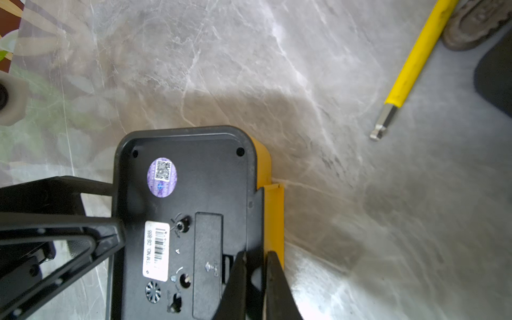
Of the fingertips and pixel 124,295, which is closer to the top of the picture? the fingertips
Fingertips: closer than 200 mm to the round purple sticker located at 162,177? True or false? true
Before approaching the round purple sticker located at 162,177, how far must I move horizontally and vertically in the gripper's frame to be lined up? left 58 mm, up 29 mm
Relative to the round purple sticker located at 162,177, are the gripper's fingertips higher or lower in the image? lower
